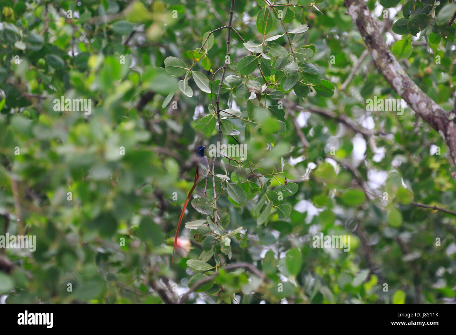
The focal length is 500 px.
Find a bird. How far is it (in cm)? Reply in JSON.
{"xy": [198, 178], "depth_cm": 160.3}
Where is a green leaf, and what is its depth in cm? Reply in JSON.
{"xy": [293, 261], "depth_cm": 116.1}
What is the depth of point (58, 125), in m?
0.982
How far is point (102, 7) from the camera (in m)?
2.096
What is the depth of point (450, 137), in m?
1.491
